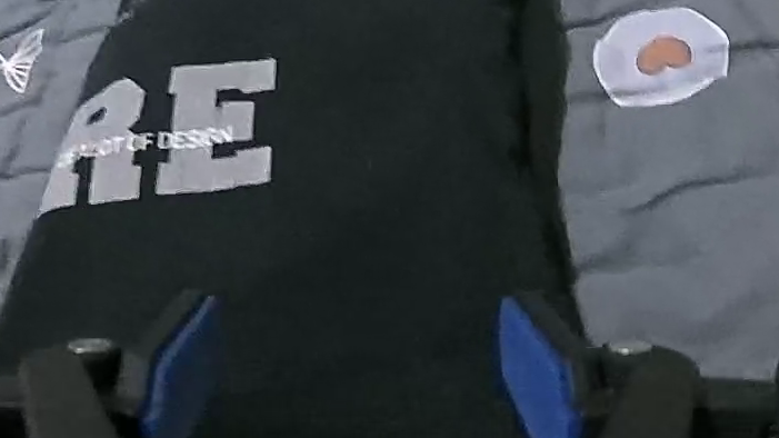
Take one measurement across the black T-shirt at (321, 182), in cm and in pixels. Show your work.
Real size ≈ 22.3 cm
Edges: (50, 180), (555, 185)
Size in pixels = √((555 - 50)² + (185 - 180)²) = 505 px
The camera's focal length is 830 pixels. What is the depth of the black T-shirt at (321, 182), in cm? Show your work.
Depth = focal length × real size / size in pixels = 830 × 22.3 / 505 = 36.7 cm
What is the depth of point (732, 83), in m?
0.354
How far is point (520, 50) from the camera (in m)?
0.373
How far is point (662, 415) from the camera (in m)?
0.078
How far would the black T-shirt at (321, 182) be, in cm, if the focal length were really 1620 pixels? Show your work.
Depth = focal length × real size / size in pixels = 1620 × 22.3 / 505 = 71.5 cm
